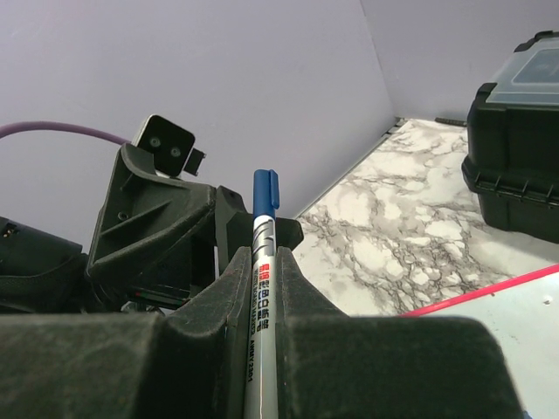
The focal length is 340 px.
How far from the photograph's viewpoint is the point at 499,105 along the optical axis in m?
0.383

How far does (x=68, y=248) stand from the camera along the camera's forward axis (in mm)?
248

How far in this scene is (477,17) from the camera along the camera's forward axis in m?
0.551

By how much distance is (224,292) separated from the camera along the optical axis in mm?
98

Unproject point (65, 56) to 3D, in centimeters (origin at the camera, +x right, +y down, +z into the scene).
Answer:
(-30.6, -21.9, 47.7)

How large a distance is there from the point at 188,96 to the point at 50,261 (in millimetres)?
422

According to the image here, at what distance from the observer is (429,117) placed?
783 millimetres

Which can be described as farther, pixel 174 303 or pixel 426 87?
pixel 426 87

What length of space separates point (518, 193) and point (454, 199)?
175mm

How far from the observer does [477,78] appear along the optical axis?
0.625 metres

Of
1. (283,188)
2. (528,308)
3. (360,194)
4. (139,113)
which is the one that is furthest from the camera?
(283,188)

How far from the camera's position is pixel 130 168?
208mm

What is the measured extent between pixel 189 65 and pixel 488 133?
0.461 meters

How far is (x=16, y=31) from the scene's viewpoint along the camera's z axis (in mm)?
441

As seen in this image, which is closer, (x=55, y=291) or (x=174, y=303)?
(x=174, y=303)

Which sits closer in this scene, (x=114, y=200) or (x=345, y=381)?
(x=345, y=381)

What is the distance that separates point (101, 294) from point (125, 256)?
0.099m

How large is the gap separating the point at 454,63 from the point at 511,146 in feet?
1.062

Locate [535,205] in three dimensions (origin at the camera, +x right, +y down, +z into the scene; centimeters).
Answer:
(30.1, -0.7, 40.2)

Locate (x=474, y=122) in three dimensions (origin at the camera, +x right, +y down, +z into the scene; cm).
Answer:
(23.1, -10.6, 40.8)

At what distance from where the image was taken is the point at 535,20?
0.493 m

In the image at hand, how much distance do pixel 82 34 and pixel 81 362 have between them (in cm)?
58.2

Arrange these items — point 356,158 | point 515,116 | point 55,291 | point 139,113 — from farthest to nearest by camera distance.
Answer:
point 356,158, point 139,113, point 515,116, point 55,291
